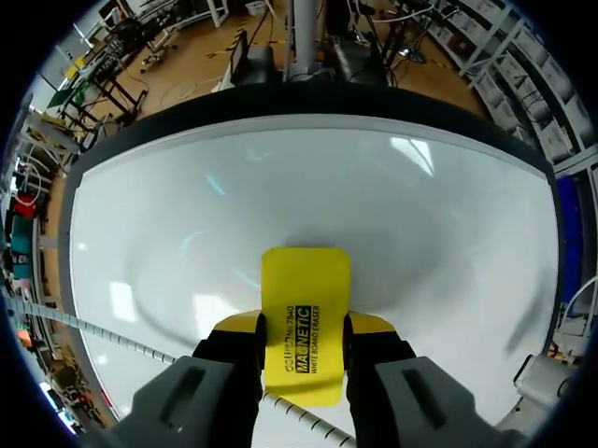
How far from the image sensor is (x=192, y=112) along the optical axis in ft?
0.498

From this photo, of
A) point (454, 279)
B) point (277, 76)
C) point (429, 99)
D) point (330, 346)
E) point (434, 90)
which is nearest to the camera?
point (330, 346)

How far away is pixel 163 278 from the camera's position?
0.129 meters

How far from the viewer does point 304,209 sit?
0.442ft

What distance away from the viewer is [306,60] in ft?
2.151

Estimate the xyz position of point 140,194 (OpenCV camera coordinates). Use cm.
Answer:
(-15.7, -3.3, 13.9)

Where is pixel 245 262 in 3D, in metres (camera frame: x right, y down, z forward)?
(-0.040, 0.023, 0.130)

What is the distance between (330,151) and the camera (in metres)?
0.141

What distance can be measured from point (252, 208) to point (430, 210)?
5.39 inches

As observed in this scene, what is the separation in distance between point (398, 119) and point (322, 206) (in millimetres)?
115

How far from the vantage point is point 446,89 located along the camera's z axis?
1.015m

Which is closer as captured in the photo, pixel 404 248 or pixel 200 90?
pixel 404 248

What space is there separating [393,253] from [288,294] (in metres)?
0.081

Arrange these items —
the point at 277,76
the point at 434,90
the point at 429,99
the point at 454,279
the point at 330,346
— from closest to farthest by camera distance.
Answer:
the point at 330,346 → the point at 454,279 → the point at 429,99 → the point at 277,76 → the point at 434,90

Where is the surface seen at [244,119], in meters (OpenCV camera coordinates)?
(-0.052, -0.094, 0.146)

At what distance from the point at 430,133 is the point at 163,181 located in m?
0.251

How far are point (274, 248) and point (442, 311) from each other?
14.4cm

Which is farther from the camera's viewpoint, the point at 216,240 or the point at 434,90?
the point at 434,90

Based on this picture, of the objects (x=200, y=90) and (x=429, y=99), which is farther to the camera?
(x=200, y=90)

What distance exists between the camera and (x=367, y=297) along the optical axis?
0.126 m

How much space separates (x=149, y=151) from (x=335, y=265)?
20.6cm

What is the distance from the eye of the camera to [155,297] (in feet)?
0.414

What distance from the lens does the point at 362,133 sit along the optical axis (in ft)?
0.468
